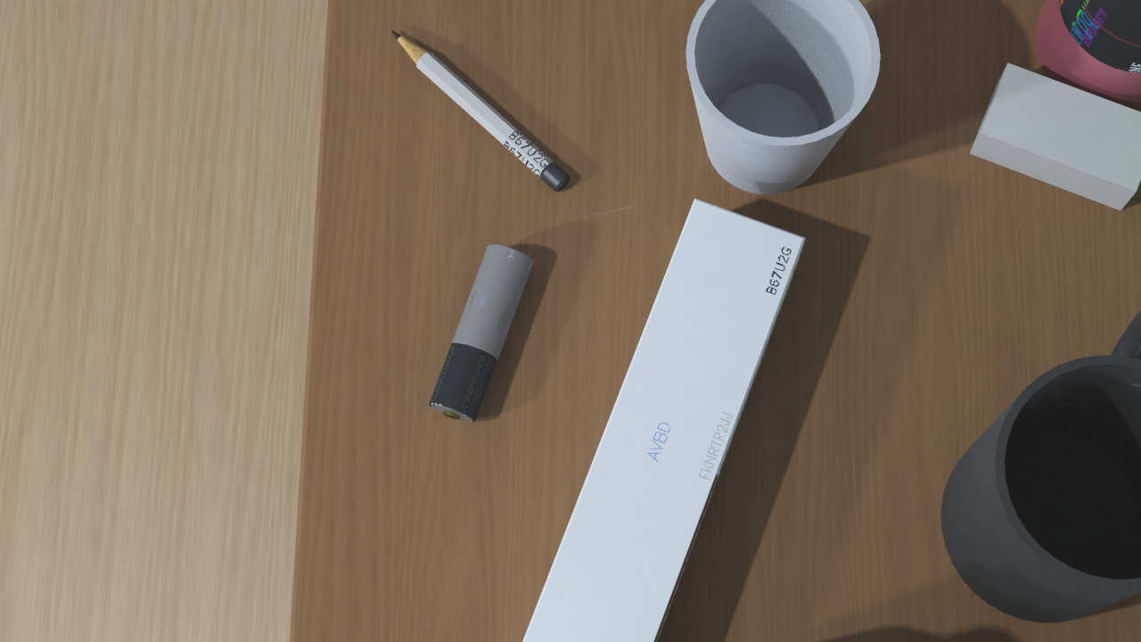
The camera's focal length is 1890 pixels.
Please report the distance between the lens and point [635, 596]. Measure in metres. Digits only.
0.654
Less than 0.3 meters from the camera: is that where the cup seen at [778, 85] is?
no
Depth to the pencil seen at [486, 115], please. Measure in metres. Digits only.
0.730
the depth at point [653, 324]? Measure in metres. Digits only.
0.679
